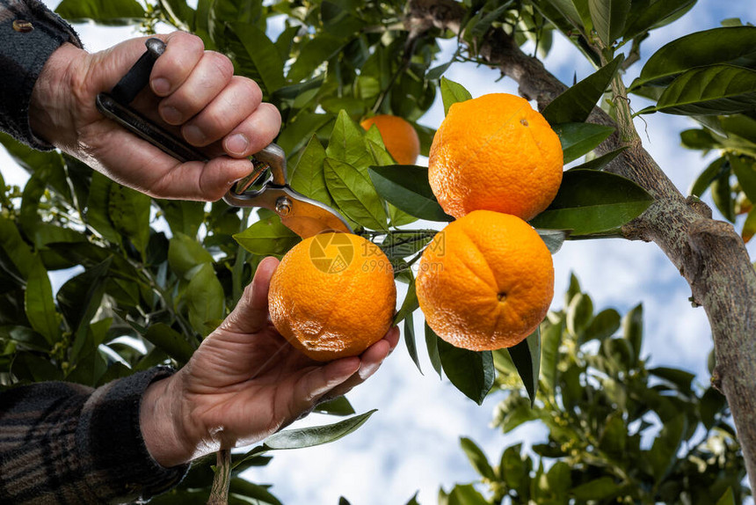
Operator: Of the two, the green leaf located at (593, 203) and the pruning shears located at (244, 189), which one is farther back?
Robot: The pruning shears.
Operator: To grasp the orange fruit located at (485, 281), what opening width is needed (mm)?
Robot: About 78 millimeters.
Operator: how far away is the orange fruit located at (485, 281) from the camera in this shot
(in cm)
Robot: About 48.1 centimeters.
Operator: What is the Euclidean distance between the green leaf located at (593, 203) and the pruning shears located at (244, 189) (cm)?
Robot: About 23.6 centimeters.
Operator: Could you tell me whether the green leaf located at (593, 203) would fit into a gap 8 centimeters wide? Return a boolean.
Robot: True
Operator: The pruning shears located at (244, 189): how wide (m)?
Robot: About 0.048 meters.
